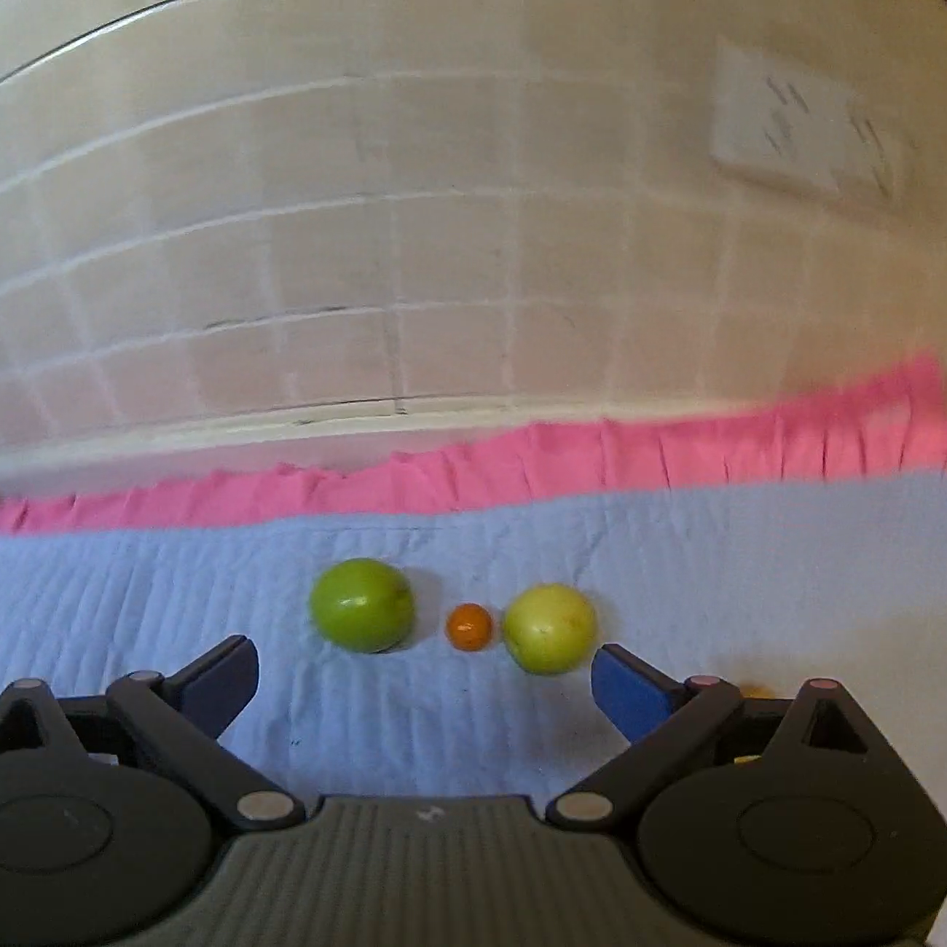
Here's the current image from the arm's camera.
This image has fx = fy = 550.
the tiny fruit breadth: 24 millimetres.
